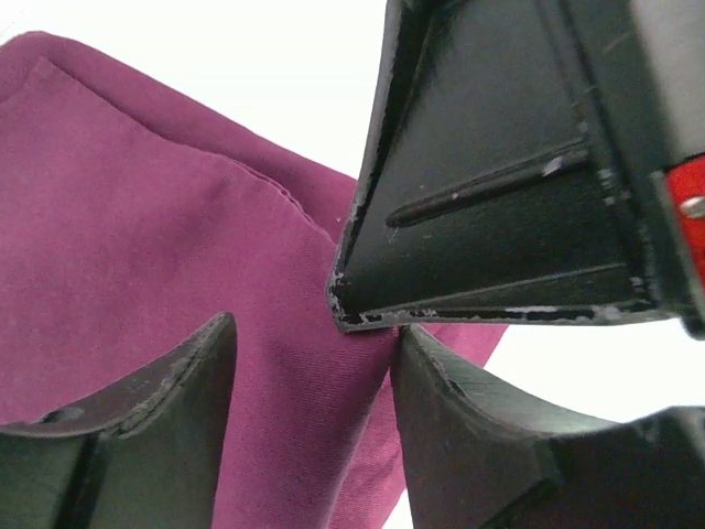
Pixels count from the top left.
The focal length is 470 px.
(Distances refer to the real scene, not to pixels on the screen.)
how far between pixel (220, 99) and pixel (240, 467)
Around 9.1 in.
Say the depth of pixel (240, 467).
Around 7.3 in.
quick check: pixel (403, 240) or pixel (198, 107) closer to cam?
Pixel (403, 240).
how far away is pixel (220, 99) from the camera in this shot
Around 12.1 in.
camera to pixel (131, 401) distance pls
Around 3.0 in.
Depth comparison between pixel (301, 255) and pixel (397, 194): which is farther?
Pixel (301, 255).
